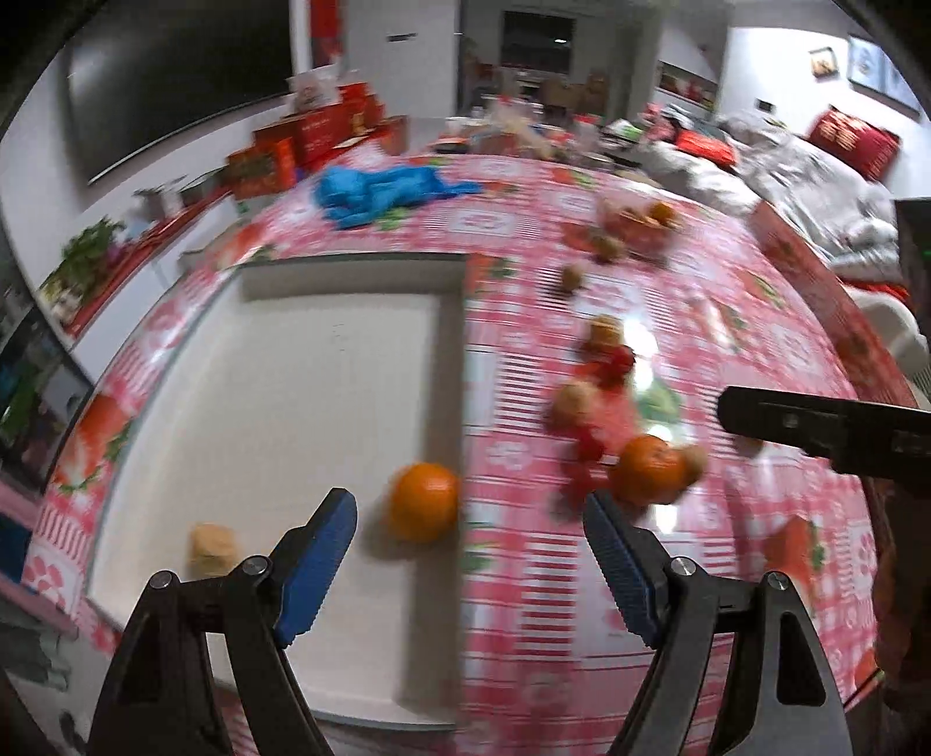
* **which nearer the white tray vs the walnut:** walnut
* **the orange compared to the blue cloth, nearer:** orange
* **real distance the white tray at (326, 361) to the orange at (423, 502) (mm):** 135
* **object width the orange (mm):** 33
